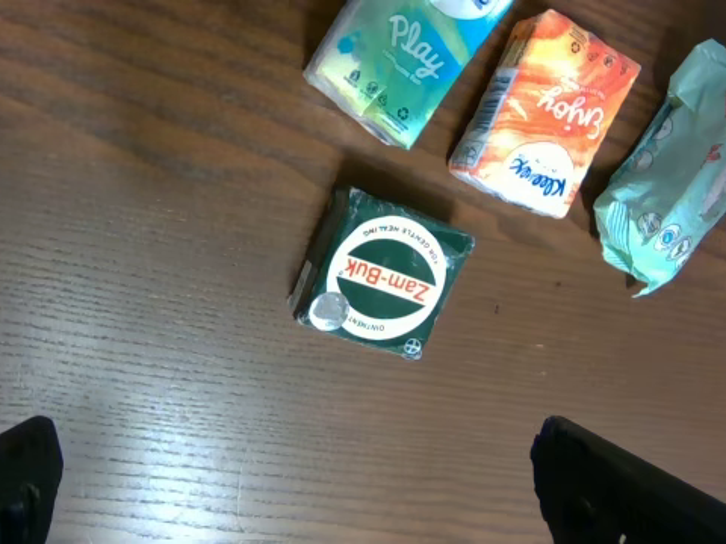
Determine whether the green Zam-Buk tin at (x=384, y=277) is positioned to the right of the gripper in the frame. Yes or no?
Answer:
yes
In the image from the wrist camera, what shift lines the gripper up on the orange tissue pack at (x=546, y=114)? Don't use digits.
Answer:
right one hundred seven millimetres; up forty-two millimetres
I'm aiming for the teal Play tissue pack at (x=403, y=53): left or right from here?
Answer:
right
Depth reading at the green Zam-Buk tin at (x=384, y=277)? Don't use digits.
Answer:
two hundred eight millimetres
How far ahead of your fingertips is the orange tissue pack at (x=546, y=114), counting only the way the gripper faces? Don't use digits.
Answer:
one hundred forty-two millimetres
